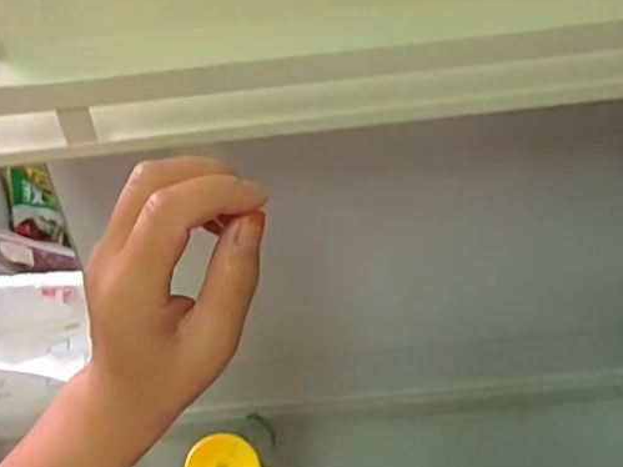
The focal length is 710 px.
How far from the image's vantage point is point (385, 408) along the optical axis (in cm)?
72.1

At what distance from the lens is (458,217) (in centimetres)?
68.9

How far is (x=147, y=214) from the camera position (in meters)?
0.26

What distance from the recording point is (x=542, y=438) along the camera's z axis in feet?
2.40

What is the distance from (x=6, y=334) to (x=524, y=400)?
1.751 feet

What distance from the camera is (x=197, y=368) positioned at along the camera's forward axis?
11.15 inches

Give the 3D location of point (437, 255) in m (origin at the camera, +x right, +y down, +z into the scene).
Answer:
(0.114, 0.022, 0.704)

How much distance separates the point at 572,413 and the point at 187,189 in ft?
1.99

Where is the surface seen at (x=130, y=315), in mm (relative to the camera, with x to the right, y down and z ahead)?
(-70, 31, 265)

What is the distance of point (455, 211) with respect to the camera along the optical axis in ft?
2.26

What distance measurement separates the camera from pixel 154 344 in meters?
0.27

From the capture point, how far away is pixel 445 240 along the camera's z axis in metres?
0.70

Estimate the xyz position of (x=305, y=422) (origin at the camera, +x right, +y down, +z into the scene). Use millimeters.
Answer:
(-11, 193, 727)

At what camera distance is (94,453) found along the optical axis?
29.5 cm
